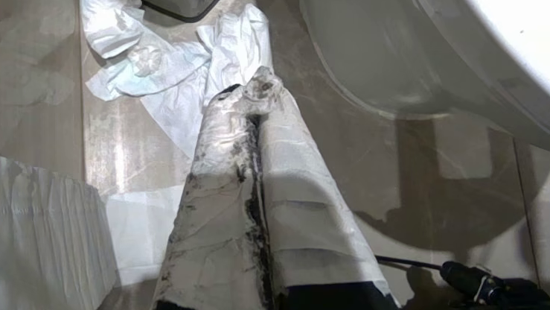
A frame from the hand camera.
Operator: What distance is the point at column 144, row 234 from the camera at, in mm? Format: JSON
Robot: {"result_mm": 683}
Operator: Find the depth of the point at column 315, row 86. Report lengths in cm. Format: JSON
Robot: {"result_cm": 73.2}
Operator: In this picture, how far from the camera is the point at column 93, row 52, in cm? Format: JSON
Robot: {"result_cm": 68.5}
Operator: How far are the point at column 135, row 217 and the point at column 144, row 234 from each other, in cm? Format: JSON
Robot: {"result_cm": 2.8}
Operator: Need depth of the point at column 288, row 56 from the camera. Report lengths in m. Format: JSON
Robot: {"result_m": 0.732}
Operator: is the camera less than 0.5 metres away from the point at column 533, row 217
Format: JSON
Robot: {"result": false}
